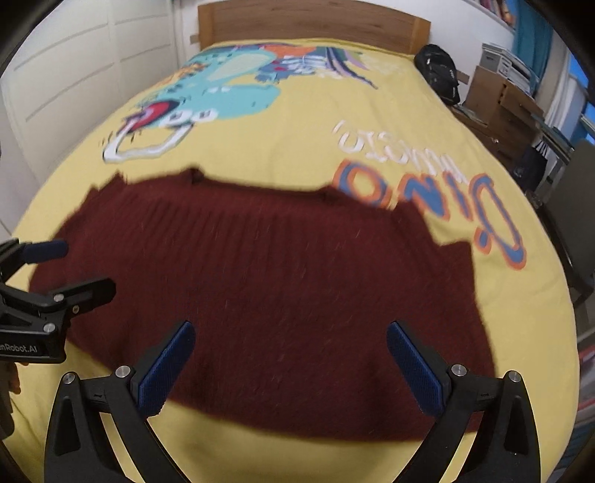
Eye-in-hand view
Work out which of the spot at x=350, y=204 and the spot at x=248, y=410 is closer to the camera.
The spot at x=248, y=410.
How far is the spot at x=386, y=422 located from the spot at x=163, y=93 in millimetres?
1020 millimeters.
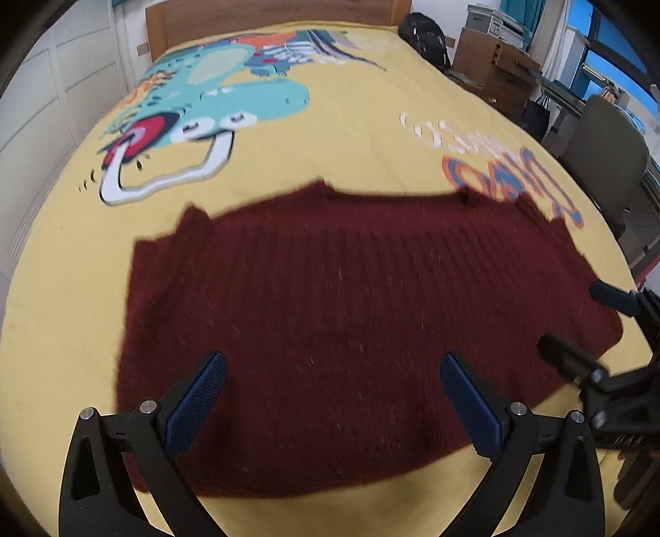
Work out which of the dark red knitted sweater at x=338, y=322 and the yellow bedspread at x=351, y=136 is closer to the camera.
The dark red knitted sweater.
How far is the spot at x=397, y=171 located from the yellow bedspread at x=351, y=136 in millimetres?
99 millimeters.
